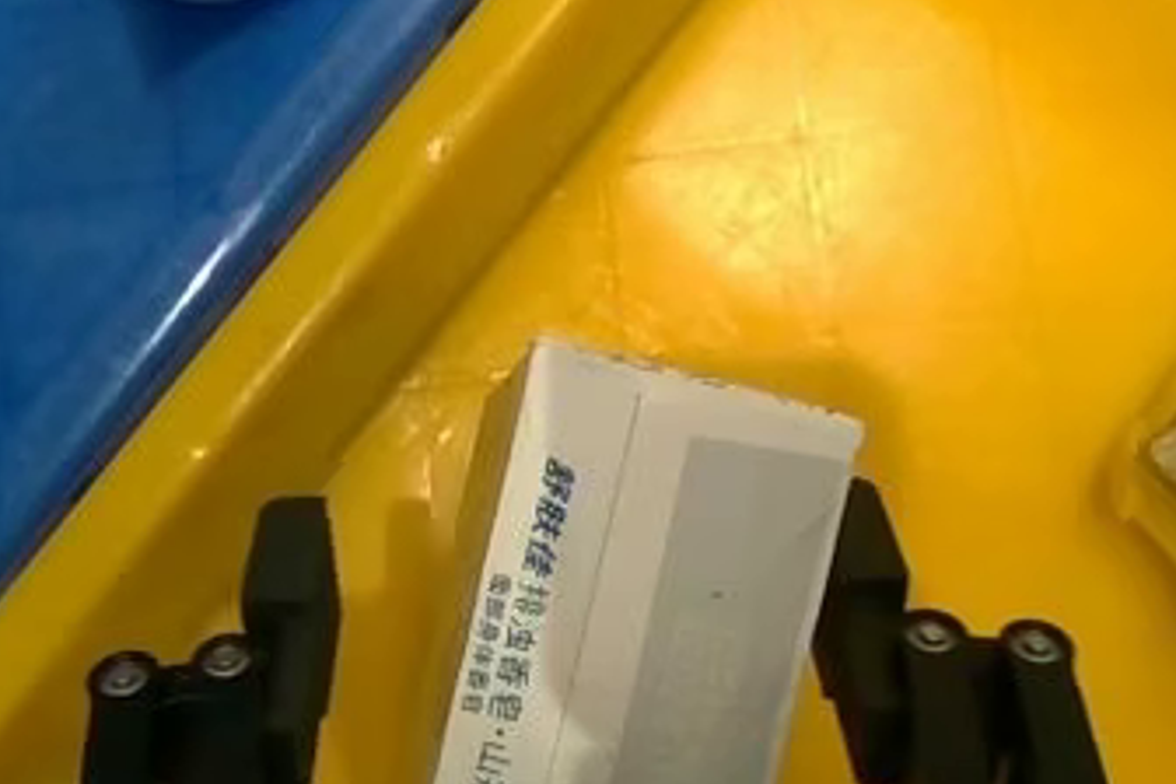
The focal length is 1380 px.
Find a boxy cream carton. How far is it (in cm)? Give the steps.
Location: (670, 614)
Opposite edges: (473, 589), (800, 666)
Size in pixels = √((800 − 473)² + (666 − 589)²) = 336 px
Actual size ≈ 3.1 cm
Distance = focal length × actual size ÷ size in pixels = 1380 × 3.1 ÷ 336 = 12.7 cm
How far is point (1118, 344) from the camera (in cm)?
22.6
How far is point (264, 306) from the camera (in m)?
0.168
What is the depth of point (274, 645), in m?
0.142
